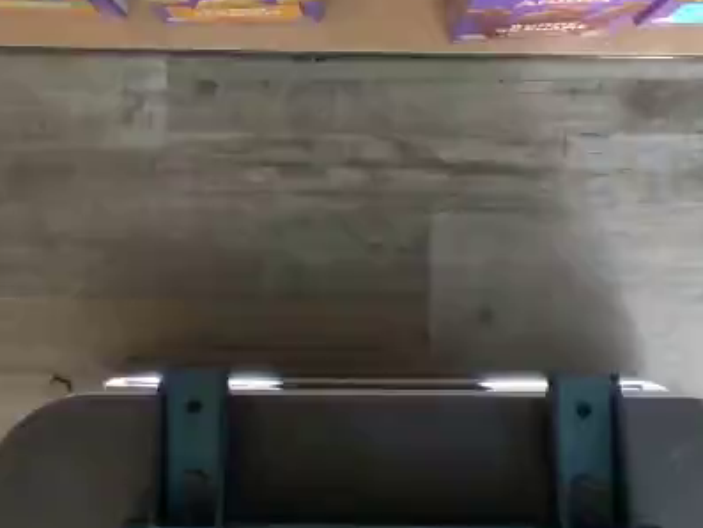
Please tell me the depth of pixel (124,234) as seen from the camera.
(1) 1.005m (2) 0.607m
(1) 1.005m
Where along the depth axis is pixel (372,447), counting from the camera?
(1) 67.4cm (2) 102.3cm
(1) 67.4cm
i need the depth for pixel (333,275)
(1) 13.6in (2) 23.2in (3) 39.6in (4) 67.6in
(3) 39.6in
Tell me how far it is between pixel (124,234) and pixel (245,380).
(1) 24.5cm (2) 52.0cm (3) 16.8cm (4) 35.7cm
(4) 35.7cm
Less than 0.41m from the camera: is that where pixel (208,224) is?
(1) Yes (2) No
(2) No
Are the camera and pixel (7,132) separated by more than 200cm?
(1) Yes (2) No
(2) No
